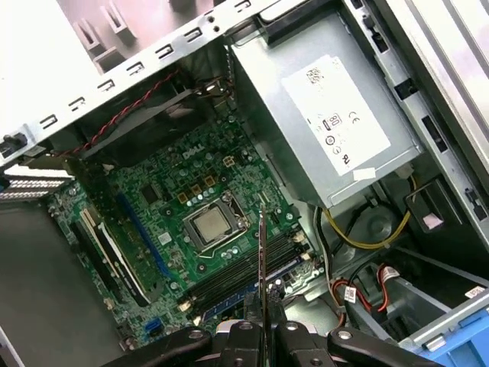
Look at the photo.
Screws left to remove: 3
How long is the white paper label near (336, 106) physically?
7.8 cm

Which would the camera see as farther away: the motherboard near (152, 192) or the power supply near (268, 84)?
the motherboard

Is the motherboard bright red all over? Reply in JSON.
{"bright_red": false, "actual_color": "green"}

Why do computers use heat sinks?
Heat sinks draw heat away from chips so they don't overheat.

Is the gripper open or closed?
It looks closed.

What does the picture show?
A gripper reaches into an open desktop computer case with a green Dell motherboard and a metal power supply.

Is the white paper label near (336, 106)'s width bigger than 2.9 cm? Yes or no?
yes

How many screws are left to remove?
There are 3 screws left to remove.

